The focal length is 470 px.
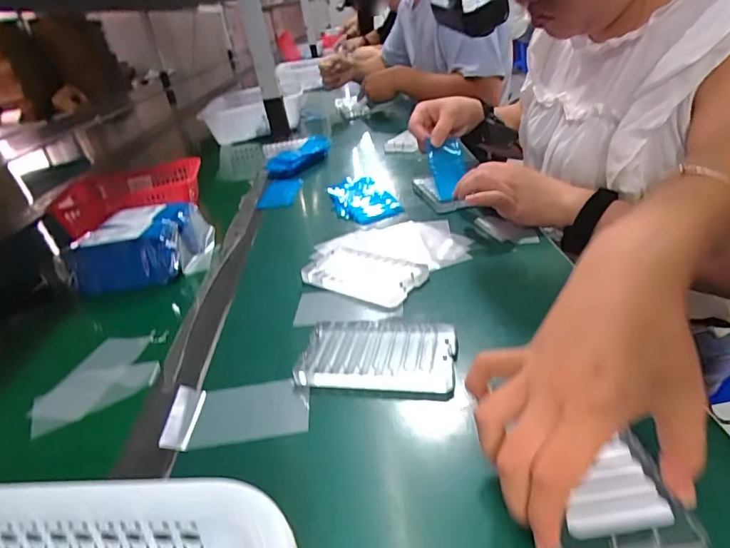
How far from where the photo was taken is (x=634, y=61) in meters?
0.501

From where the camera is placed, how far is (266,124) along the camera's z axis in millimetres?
1122

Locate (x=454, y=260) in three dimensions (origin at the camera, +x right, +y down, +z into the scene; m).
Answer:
(0.096, -0.015, 0.509)

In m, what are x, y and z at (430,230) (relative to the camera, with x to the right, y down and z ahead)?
(0.080, -0.053, 0.574)

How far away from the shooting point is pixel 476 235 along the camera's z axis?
54.6 cm

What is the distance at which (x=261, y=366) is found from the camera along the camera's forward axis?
1.635 ft

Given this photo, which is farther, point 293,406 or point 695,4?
point 695,4

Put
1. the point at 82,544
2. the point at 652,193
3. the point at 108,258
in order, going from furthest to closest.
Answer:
the point at 108,258
the point at 652,193
the point at 82,544

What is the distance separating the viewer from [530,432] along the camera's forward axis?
0.759 ft

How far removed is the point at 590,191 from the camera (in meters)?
0.522

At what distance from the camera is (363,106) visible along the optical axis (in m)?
1.211

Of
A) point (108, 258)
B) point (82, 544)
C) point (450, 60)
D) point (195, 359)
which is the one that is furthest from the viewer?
point (450, 60)

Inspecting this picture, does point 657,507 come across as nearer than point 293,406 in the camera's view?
Yes

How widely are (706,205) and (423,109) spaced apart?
0.481 metres

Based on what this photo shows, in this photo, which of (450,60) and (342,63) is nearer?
(450,60)

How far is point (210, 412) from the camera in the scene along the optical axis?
35.8 centimetres

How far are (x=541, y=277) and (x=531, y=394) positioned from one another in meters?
0.254

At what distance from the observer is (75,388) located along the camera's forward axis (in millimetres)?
410

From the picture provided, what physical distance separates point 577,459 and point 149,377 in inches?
13.41

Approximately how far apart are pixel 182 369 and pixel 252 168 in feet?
2.727

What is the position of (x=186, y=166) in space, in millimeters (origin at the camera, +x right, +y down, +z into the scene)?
(-305, -184, 812)

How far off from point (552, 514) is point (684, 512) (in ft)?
0.245

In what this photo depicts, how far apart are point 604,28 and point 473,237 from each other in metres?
0.265
